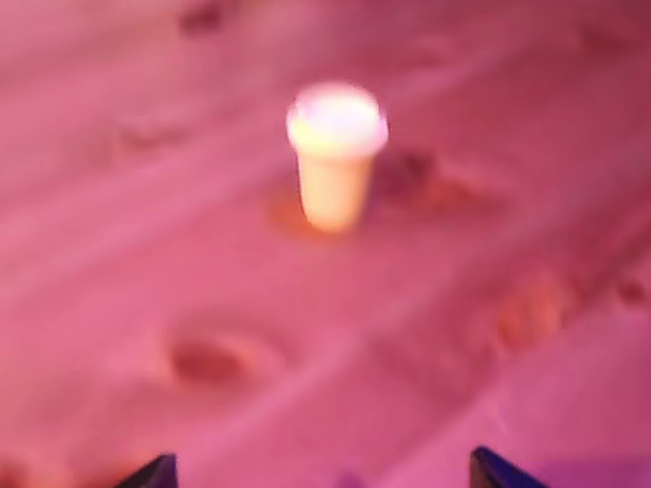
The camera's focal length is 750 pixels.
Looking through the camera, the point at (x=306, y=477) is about 8.0 inches away.
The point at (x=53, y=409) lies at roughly 8.6 inches from the camera.
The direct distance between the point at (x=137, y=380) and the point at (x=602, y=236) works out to 7.2 inches.
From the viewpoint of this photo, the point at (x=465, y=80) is 15.8 inches away.
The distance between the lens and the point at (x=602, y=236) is 11.7 inches.
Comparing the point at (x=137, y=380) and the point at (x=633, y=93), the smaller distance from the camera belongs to the point at (x=137, y=380).
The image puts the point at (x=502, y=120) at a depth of 14.5 inches.
